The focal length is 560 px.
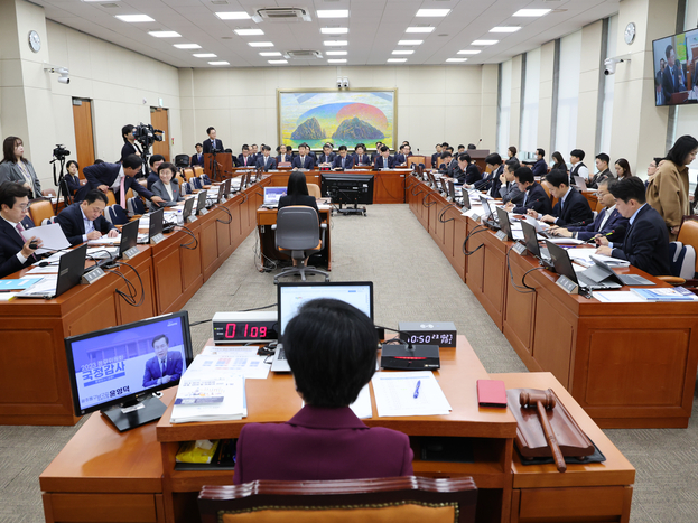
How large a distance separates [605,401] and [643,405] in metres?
0.21

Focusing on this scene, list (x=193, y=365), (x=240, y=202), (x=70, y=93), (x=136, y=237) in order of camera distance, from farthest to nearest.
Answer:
(x=70, y=93), (x=240, y=202), (x=136, y=237), (x=193, y=365)

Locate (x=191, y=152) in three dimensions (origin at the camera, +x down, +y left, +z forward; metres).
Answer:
(-3.25, 4.72, 16.56)

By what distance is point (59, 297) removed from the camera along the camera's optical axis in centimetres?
292

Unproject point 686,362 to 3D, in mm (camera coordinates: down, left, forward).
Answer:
(514, -1717, 2897)

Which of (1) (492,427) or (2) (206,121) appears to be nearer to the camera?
(1) (492,427)

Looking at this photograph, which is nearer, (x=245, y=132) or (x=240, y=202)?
(x=240, y=202)

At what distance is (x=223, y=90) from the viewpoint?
53.2 feet

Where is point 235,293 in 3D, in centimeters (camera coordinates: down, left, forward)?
(32, 112, 551)

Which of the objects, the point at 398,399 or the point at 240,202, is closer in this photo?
the point at 398,399

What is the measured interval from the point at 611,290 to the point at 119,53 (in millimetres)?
11676

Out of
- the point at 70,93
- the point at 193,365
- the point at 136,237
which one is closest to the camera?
the point at 193,365

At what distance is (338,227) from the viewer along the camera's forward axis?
9.12m

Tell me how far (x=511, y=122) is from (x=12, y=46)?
11.4 metres

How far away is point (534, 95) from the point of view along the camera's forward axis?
13.4 metres

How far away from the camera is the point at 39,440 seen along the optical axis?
2872 mm

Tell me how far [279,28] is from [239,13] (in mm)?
1444

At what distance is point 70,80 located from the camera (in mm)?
9526

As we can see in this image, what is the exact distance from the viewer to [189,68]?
15950 mm

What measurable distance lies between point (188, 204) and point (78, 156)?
5.92 m

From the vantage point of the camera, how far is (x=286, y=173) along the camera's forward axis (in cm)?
1152

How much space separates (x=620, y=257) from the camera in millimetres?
3706

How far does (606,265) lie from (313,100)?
14232mm
